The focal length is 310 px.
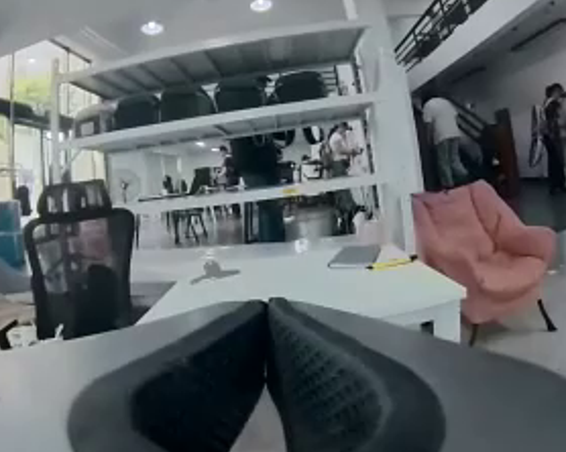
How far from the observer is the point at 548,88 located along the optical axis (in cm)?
390.5

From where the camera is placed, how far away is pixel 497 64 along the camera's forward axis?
15.937 ft

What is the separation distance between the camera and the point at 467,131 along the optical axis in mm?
5705

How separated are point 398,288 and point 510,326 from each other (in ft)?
5.318

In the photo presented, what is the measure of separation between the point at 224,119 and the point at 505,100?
19.823 feet

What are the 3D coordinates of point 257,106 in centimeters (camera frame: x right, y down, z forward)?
(-14.7, -69.4, 171.5)

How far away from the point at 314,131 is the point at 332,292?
162.8 centimetres

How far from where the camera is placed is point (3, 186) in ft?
13.773

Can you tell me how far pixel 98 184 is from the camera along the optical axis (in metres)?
1.342

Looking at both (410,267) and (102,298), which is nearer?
(410,267)

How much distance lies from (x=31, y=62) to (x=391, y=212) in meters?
6.720

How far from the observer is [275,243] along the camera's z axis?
2.370m

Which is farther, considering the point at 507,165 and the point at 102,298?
the point at 507,165

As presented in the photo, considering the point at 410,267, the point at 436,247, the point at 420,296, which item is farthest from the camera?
the point at 436,247

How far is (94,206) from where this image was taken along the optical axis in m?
1.311

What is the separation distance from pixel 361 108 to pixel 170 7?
1.867 m

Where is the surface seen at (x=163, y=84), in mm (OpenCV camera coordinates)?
(-886, -1016, 2009)

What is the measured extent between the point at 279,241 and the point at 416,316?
5.732 ft

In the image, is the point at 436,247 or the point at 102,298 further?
the point at 436,247

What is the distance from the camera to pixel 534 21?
3467 mm

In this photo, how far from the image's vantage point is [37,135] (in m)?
4.826

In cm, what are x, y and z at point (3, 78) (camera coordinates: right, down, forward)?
(-501.3, -232.8, 382.8)

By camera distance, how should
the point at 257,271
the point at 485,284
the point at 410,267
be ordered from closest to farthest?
the point at 410,267
the point at 257,271
the point at 485,284
